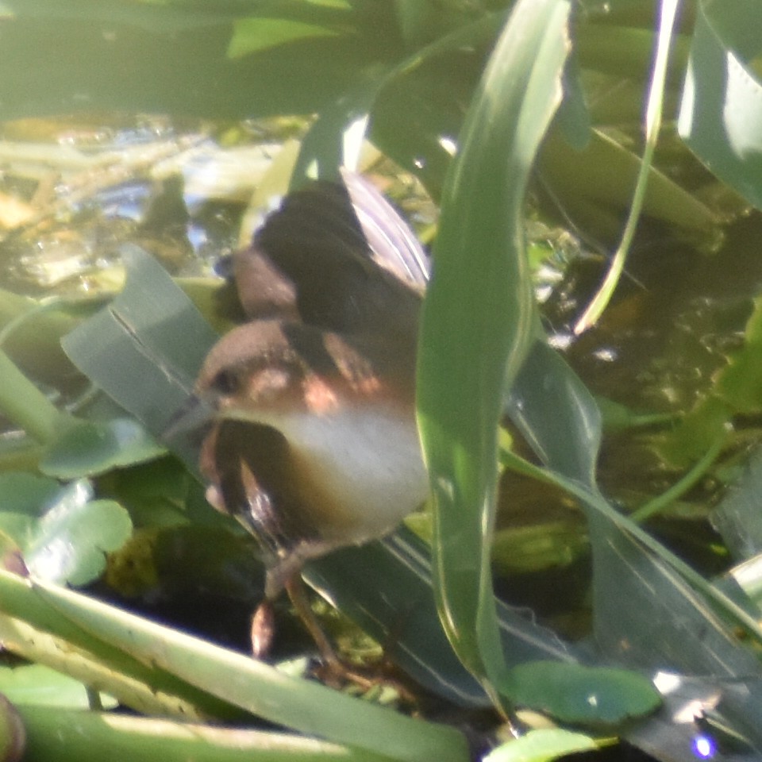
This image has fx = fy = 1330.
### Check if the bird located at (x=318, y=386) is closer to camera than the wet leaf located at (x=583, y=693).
no

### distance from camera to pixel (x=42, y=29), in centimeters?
approximately 40cm

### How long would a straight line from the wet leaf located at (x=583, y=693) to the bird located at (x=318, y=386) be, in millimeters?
approximately 106mm

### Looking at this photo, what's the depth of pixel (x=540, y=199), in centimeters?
approximately 44cm

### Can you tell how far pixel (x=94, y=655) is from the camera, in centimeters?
approximately 30cm

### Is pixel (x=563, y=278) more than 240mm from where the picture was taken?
yes

